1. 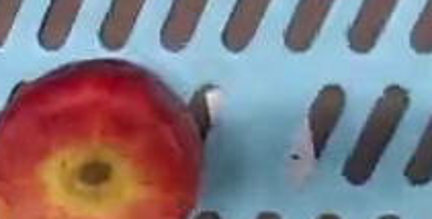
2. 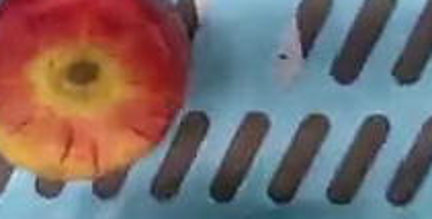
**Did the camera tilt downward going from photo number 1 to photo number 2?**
Yes.

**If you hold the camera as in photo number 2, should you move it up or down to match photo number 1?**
Up.

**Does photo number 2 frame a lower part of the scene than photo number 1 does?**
Yes.

